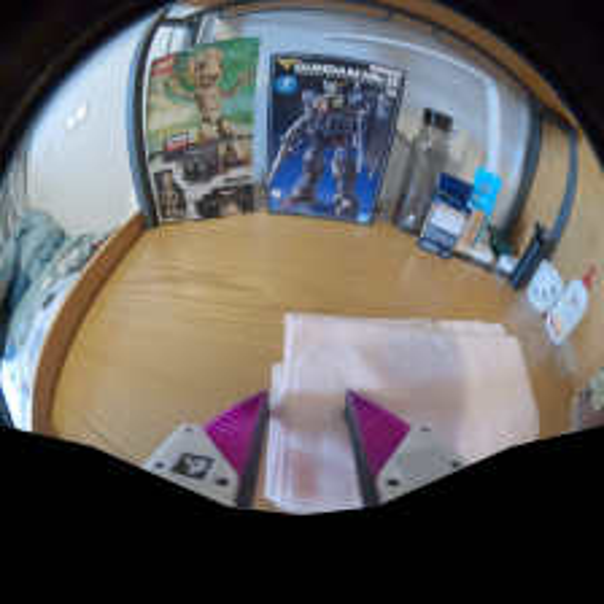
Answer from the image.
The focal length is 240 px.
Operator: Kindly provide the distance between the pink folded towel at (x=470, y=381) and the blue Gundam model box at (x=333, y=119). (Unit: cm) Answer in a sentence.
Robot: The distance is about 39.1 centimetres.
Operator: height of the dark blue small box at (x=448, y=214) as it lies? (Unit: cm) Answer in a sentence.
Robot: Its top is 13.2 centimetres up.
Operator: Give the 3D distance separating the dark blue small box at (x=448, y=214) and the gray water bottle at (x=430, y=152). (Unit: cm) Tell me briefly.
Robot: About 11.4 centimetres.
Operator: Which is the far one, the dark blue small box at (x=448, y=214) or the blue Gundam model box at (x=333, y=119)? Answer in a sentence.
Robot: I'd go with the dark blue small box.
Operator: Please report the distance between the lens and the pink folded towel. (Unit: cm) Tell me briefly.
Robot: 20.8 centimetres, roughly.
